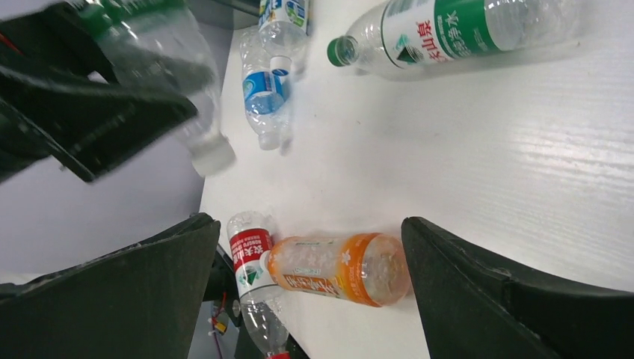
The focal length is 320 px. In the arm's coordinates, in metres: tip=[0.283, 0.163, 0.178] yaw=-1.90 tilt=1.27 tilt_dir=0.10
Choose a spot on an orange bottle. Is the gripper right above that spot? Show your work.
Orange bottle: pixel (341, 268)
Spot straight below the gripper: (487, 226)
Gap right in the image ≈ -0.101 m
Gap up in the image ≈ -0.036 m
Image right, in the arm's axes = (cos(yaw), sin(yaw)) = (cos(-1.90), sin(-1.90)) = (-0.323, -0.946)
Image up, in the arm's axes = (-sin(yaw), cos(yaw)) = (0.946, -0.323)
Move = gap right × image right + gap up × image up = -0.101 × (-0.323, -0.946) + (-0.036) × (0.946, -0.323) = (-0.001, 0.107) m
Target = tip + move = (0.283, 0.163) + (-0.001, 0.107) = (0.282, 0.270) m
Length of the move = √((-0.001)² + 0.107²) = 0.107 m
Lined up (within 0.02 m)? 0.107 ≥ 0.02, so no
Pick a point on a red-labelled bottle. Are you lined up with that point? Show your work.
Red-labelled bottle: pixel (250, 262)
Spot straight below the gripper: (487, 226)
Gap right in the image ≈ -0.304 m
Gap up in the image ≈ -0.046 m
Image right, in the arm's axes = (cos(yaw), sin(yaw)) = (cos(-1.90), sin(-1.90)) = (-0.323, -0.946)
Image up, in the arm's axes = (-sin(yaw), cos(yaw)) = (0.946, -0.323)
Move = gap right × image right + gap up × image up = -0.304 × (-0.323, -0.946) + (-0.046) × (0.946, -0.323) = (0.055, 0.302) m
Target = tip + move = (0.283, 0.163) + (0.055, 0.302) = (0.338, 0.465) m
Length of the move = √(0.055² + 0.302²) = 0.307 m
Lined up (within 0.02 m)? 0.307 ≥ 0.02, so no
